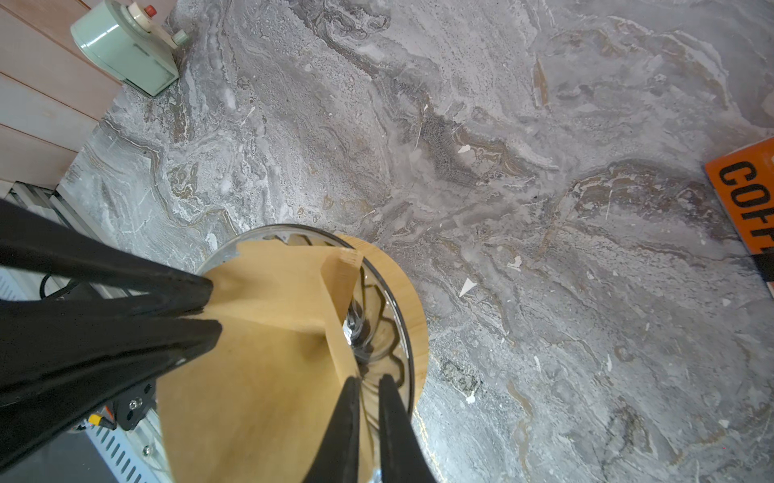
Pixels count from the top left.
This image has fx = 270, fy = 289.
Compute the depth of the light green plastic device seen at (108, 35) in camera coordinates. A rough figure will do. 12 inches
